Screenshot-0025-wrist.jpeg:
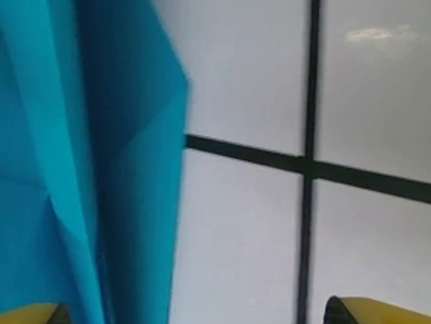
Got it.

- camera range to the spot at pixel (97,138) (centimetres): 17
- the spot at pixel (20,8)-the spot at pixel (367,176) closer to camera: spot at pixel (367,176)
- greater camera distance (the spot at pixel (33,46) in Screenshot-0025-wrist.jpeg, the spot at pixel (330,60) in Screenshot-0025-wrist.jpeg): spot at pixel (33,46) in Screenshot-0025-wrist.jpeg
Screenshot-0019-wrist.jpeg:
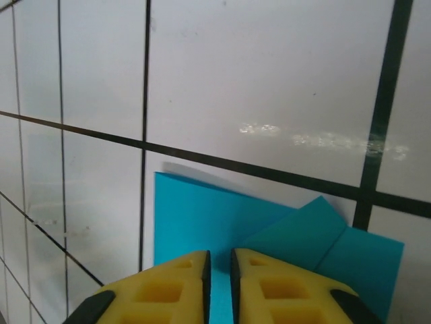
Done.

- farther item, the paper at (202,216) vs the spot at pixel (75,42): spot at pixel (75,42)
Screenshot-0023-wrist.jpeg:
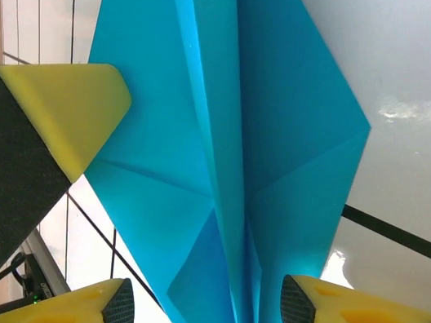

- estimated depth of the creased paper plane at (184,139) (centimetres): 12
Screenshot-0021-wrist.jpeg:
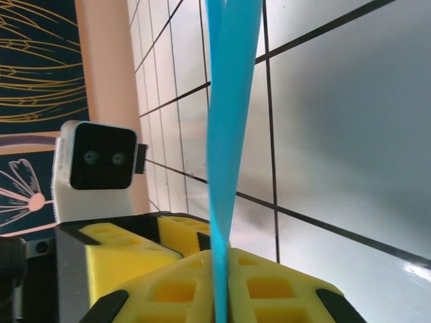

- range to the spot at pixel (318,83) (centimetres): 14
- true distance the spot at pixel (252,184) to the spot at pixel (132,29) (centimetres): 52
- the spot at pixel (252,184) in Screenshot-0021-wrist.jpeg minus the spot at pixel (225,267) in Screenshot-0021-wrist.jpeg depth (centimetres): 13
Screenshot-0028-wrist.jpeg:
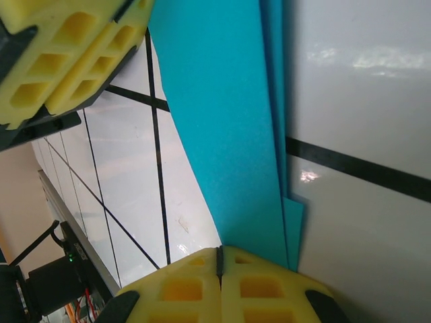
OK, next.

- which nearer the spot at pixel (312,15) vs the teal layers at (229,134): spot at pixel (312,15)
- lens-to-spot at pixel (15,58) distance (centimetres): 5
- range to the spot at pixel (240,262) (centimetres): 8
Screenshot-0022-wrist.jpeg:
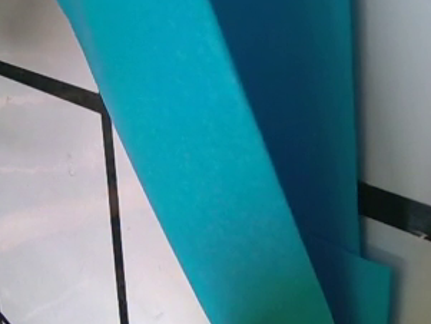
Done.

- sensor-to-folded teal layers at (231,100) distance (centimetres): 7
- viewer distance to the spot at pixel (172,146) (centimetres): 8
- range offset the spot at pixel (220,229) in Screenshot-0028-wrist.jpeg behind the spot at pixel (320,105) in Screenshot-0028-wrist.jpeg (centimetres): 4
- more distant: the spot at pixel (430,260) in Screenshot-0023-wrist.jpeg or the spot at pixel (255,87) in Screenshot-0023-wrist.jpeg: spot at pixel (255,87) in Screenshot-0023-wrist.jpeg
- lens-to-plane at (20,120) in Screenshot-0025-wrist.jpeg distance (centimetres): 17
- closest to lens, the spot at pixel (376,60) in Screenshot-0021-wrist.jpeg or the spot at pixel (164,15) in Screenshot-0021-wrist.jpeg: spot at pixel (376,60) in Screenshot-0021-wrist.jpeg
